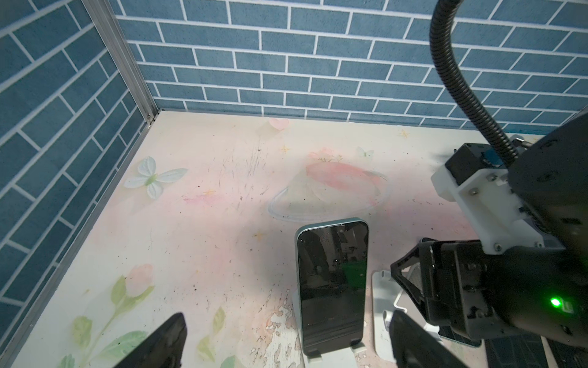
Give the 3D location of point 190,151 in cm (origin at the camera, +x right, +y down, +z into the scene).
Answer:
(-22.1, -10.7, 47.9)

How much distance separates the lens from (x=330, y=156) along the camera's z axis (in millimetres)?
493

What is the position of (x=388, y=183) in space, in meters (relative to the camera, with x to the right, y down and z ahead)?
(0.227, -0.035, 0.457)

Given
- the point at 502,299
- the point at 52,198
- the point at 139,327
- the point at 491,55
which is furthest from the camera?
the point at 491,55

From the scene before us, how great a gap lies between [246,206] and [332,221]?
0.24 meters

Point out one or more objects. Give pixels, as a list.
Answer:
- white folding phone stand (328, 358)

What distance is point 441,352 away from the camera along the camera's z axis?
6.7 cm

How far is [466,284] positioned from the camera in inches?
6.16

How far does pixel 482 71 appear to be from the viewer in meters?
0.50

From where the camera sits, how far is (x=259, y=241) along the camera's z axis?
366mm

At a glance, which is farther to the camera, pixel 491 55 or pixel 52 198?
pixel 491 55

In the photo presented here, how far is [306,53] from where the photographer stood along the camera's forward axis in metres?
0.48

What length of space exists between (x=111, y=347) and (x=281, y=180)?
35.8cm

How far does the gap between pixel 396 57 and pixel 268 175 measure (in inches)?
15.67

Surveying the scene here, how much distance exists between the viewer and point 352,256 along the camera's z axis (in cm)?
20.0

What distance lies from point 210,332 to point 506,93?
85.0 cm

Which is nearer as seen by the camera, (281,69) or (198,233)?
(198,233)

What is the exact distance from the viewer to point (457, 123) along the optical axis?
2.022ft
